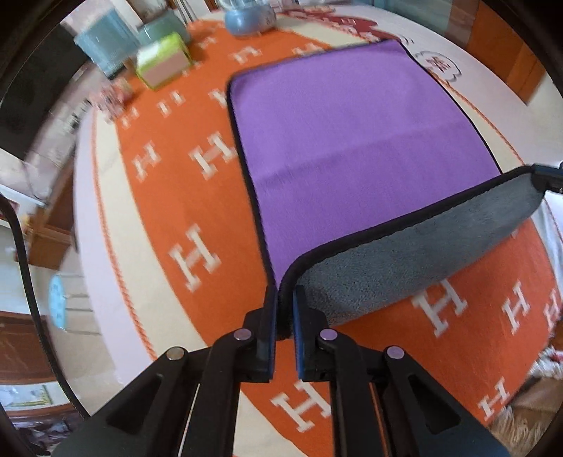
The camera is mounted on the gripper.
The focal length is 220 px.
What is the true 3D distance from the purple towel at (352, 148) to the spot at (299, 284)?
13.9 cm.
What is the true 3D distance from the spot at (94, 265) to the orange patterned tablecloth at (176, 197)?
18.6 cm.
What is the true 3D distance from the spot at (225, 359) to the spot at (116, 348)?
26.6 cm.
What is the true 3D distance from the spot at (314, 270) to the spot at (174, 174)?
20.2 cm.
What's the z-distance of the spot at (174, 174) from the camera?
22.9 cm.
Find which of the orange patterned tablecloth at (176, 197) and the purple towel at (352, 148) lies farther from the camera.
The orange patterned tablecloth.
